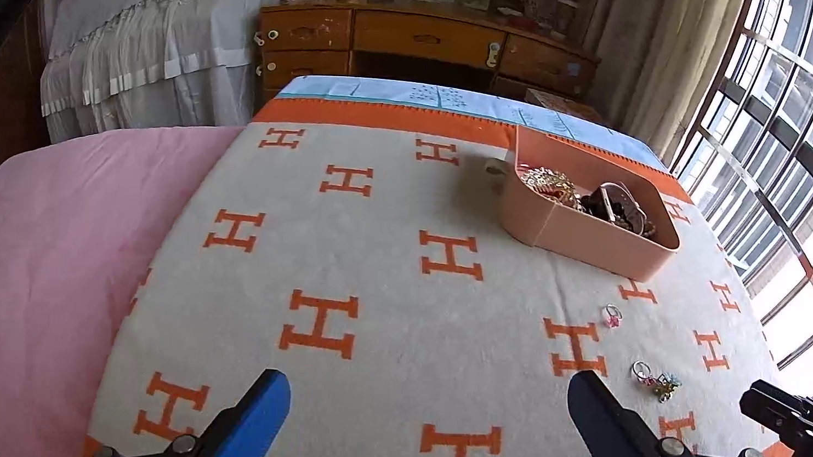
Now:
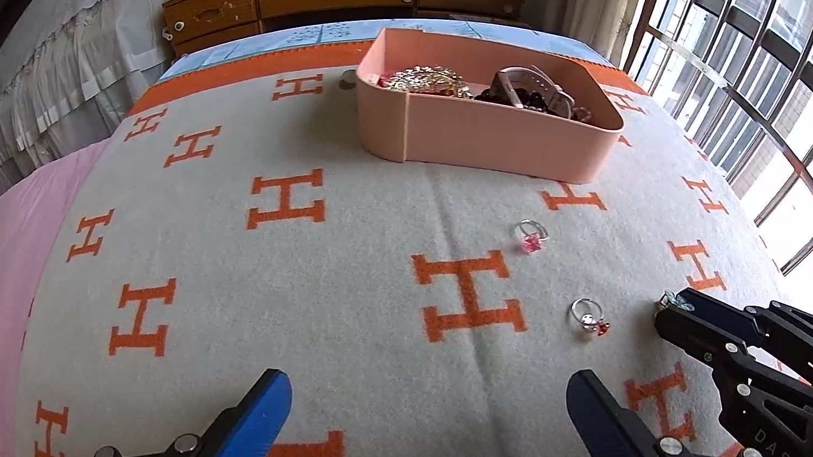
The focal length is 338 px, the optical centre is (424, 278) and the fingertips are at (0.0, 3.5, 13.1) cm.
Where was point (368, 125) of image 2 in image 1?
[511, 213]
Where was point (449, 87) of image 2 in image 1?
[563, 190]
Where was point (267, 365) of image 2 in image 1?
[449, 376]
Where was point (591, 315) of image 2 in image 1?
[643, 373]
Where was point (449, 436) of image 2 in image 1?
[565, 436]
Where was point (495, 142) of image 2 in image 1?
[597, 246]
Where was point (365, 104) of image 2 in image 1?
[513, 196]
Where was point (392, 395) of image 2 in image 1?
[532, 407]
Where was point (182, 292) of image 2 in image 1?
[366, 310]
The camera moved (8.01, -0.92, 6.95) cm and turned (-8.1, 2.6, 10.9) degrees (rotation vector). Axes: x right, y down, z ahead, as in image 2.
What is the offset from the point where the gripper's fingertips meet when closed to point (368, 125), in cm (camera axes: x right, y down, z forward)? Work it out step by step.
Match in image 1: (511, 213)
Lens distortion: too large to triangulate
Estimated depth ≈ 18.5 cm
Right of the camera ≈ -3.4 cm
Down from the camera ≈ -9.2 cm
From the fingertips = (right, down, depth) - fingertips = (-3.4, -9.2, 18.5) - (0.0, 3.5, 13.1) = (-3.4, -12.7, 5.4) cm
Between the fingers? no
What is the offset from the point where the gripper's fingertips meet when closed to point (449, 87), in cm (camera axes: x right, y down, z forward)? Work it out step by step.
Match in image 1: (563, 190)
Lens distortion: too large to triangulate
Estimated depth ≈ 21.8 cm
Right of the camera ≈ 1.8 cm
Down from the camera ≈ -14.0 cm
From the fingertips = (right, down, depth) - fingertips = (1.8, -14.0, 21.8) - (0.0, 3.5, 13.1) = (1.8, -17.5, 8.7) cm
Between the fingers? no
